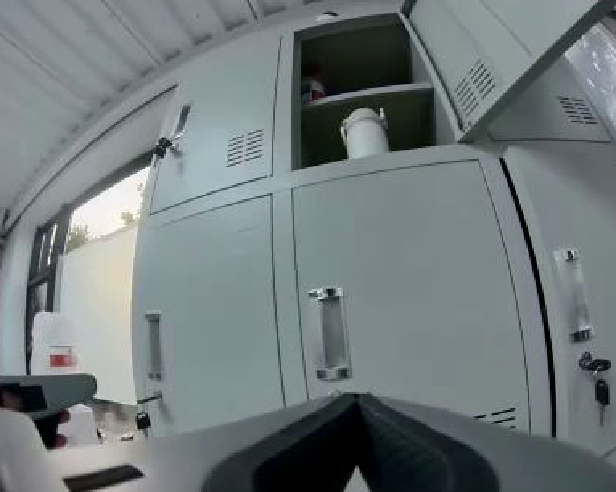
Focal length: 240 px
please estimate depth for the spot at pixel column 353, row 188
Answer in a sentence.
The spot at pixel column 353, row 188 has a depth from the camera of 31.7 centimetres.
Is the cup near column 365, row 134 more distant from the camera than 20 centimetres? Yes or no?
Yes
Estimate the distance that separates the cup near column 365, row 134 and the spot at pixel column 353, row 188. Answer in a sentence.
Between the cup near column 365, row 134 and the spot at pixel column 353, row 188, the distance is 12.4 centimetres.
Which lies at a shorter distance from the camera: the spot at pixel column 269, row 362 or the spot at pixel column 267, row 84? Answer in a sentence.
Of the spot at pixel column 269, row 362 and the spot at pixel column 267, row 84, the camera is closer to the spot at pixel column 269, row 362.
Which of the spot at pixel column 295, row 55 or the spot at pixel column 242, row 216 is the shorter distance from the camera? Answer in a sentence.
Measured from the camera, the closer of the spot at pixel column 295, row 55 and the spot at pixel column 242, row 216 is the spot at pixel column 242, row 216.
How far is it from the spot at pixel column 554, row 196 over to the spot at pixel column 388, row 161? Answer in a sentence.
The spot at pixel column 554, row 196 and the spot at pixel column 388, row 161 are 22.6 centimetres apart.
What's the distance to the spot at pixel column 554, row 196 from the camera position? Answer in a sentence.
The camera sees the spot at pixel column 554, row 196 at a depth of 21.3 centimetres.
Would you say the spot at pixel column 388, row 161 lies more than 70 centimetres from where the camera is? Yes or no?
No
